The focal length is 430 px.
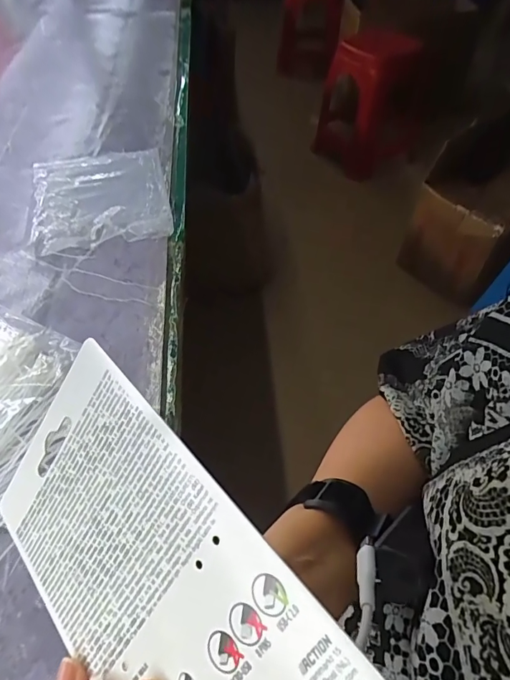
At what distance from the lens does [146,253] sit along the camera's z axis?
1.862 feet

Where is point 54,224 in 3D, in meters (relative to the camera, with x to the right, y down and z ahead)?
(-0.279, -0.161, 0.599)

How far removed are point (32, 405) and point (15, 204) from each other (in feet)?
1.233

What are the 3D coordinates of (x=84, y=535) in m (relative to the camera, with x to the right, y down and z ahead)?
(-0.067, 0.077, 0.170)

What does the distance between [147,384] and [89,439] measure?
0.890 ft

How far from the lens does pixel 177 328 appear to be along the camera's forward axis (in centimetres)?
49.3

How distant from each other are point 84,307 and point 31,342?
7.7 centimetres

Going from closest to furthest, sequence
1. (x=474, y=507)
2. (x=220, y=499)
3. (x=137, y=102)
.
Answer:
(x=220, y=499), (x=474, y=507), (x=137, y=102)

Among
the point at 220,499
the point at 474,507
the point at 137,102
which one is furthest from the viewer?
the point at 137,102

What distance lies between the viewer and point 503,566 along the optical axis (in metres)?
0.207

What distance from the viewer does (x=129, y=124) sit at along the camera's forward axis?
80.8 centimetres

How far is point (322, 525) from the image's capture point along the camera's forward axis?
27.3 centimetres

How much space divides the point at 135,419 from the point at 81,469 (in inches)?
1.49

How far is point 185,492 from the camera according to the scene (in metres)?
0.144

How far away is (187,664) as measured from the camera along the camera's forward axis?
13.8cm

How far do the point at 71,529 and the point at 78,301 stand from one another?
39.1 cm

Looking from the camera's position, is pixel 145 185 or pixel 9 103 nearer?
pixel 145 185

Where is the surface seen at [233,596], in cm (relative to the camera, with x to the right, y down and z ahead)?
(-0.6, 7.8, 13.1)

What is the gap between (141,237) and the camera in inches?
22.85

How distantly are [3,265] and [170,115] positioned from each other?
1.475 feet

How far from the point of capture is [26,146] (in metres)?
0.760

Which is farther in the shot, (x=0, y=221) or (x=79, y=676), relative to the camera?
(x=0, y=221)

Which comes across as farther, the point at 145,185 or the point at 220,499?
the point at 145,185
